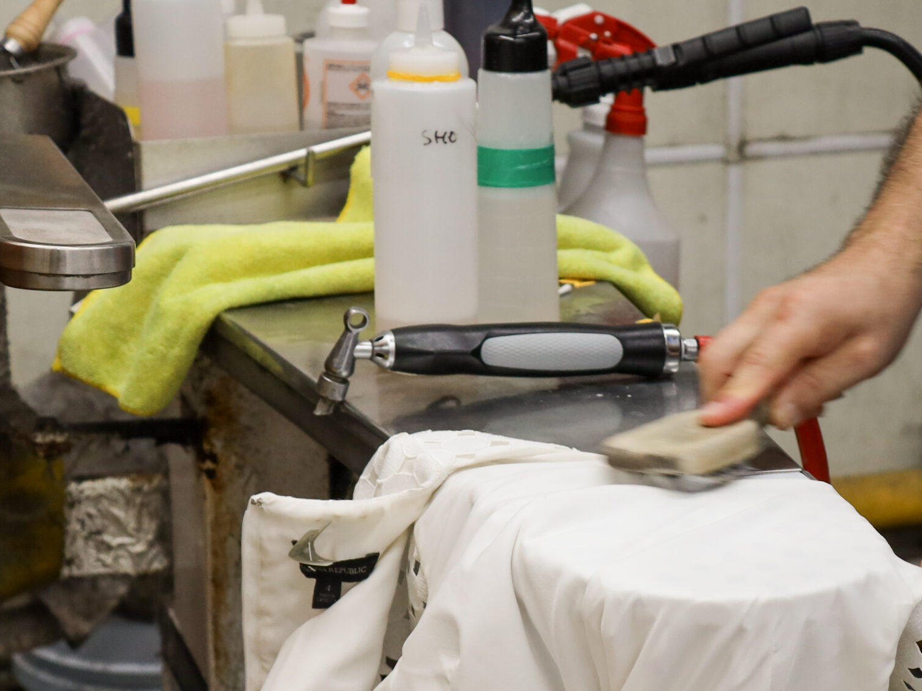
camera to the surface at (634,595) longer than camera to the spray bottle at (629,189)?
No.
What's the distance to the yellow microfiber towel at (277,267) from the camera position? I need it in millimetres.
About 1694 millimetres.
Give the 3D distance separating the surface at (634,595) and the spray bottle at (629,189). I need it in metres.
About 0.778 metres.
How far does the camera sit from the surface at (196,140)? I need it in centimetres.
About 181.1 centimetres.
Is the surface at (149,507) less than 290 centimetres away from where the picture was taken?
Yes.
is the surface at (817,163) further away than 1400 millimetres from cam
Yes.
